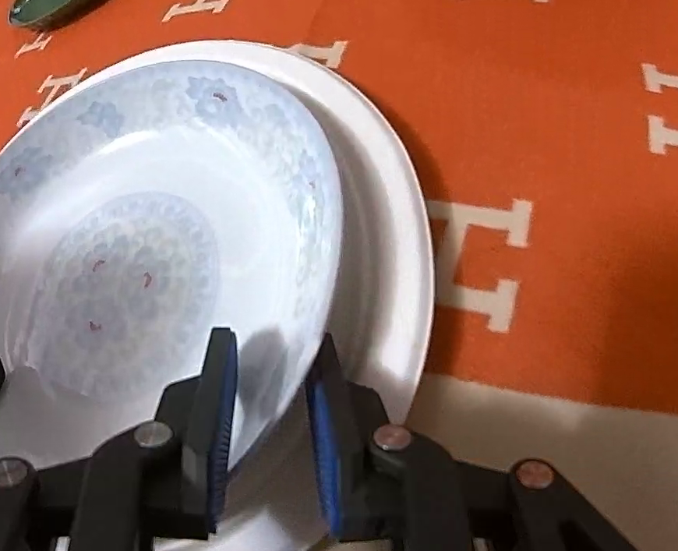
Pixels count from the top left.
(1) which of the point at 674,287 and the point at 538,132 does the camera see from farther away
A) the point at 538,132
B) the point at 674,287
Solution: A)
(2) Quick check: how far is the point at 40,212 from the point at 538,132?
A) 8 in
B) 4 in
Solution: A)
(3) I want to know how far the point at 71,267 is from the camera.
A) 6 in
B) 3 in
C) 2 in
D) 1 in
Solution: A)
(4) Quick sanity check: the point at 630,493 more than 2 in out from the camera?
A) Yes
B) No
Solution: A)
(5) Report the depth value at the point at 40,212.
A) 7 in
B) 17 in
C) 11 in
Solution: A)
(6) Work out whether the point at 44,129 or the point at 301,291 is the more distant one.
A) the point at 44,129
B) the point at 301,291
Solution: A)
